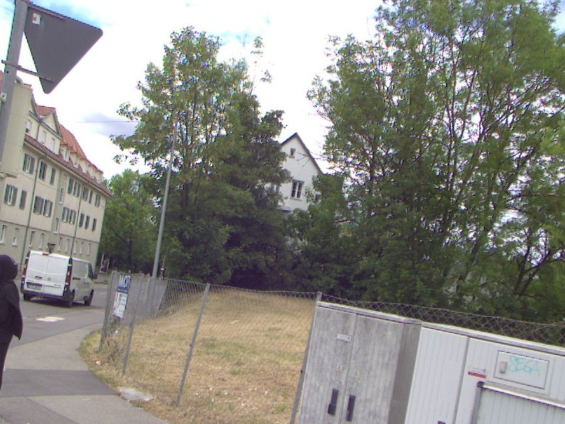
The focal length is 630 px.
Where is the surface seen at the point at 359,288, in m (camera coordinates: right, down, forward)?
(4.09, 4.00, 33.66)

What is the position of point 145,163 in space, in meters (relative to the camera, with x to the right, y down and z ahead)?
(-7.21, -2.40, 33.14)

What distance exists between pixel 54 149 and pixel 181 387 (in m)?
54.9

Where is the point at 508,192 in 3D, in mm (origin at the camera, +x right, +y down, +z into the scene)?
(10764, -772, 31197)

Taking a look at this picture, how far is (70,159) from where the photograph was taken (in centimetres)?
6620

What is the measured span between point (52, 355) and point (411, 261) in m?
19.1

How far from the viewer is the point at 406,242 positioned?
2763 cm

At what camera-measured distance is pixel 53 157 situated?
54.8 meters

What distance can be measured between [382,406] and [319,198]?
130 ft

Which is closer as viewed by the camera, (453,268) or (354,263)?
(453,268)

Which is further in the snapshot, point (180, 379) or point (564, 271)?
point (564, 271)

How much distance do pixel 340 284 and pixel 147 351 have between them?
23.5 meters

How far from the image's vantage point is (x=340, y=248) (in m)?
34.2

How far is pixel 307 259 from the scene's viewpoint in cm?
3355

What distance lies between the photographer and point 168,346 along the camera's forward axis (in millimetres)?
12315

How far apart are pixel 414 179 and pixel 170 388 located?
22.3 m

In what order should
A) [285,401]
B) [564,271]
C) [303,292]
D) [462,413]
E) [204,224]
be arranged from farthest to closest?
[303,292] > [564,271] > [204,224] > [285,401] > [462,413]

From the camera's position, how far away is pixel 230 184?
32.4m

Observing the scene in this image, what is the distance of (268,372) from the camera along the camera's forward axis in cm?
987

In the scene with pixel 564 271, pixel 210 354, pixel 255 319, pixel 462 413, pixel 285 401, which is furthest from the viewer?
pixel 564 271

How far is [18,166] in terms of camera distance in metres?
5.93

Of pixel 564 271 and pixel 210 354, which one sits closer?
pixel 210 354

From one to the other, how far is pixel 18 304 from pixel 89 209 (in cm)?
7107
